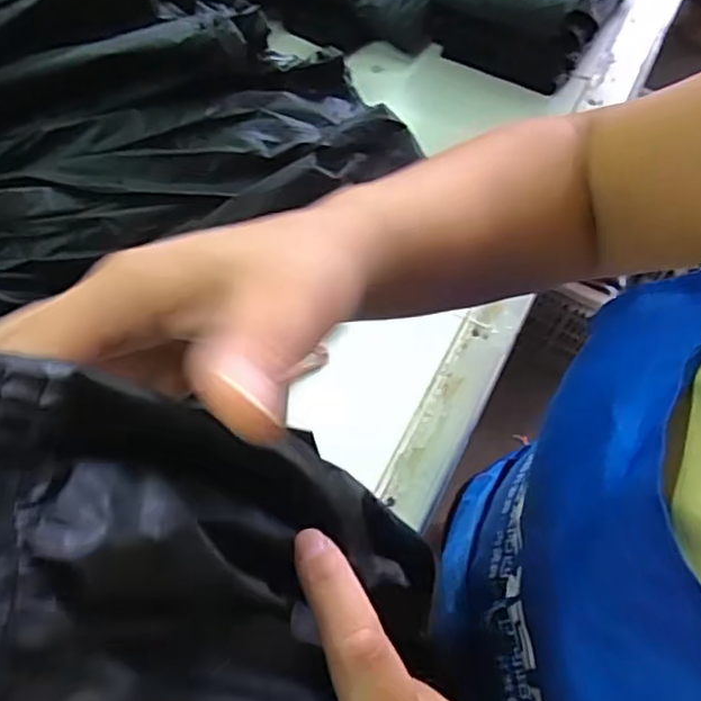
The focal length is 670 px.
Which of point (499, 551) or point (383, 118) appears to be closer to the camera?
point (499, 551)

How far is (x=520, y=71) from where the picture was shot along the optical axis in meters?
0.822

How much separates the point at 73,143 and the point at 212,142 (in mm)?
130

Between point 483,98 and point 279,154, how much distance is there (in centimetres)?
32.5

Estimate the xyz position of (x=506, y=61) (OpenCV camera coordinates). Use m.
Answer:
(0.198, -0.367, 0.821)

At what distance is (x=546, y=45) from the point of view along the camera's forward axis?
77.9cm

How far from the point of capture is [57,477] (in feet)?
0.497

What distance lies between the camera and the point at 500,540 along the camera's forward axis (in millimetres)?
425

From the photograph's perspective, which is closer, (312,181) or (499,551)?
(499,551)

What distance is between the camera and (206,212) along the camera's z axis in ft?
2.124

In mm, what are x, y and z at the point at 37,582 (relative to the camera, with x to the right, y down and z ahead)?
(-62, 45, 137)

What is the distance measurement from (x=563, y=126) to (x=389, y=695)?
0.285 m

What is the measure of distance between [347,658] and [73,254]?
528 mm

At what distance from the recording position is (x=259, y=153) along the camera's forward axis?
0.665 metres

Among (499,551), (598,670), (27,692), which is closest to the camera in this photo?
(27,692)

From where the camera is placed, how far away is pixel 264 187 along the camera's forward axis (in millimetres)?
639

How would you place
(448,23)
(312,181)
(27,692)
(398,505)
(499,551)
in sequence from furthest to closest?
(448,23) → (312,181) → (398,505) → (499,551) → (27,692)

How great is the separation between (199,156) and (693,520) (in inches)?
21.84

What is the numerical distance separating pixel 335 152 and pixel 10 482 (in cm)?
57.0

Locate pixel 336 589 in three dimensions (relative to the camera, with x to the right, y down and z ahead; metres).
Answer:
(-0.004, 0.074, 0.216)

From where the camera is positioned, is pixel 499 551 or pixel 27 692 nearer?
pixel 27 692

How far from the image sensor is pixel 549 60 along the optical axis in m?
0.796

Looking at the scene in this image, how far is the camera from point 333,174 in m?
0.661
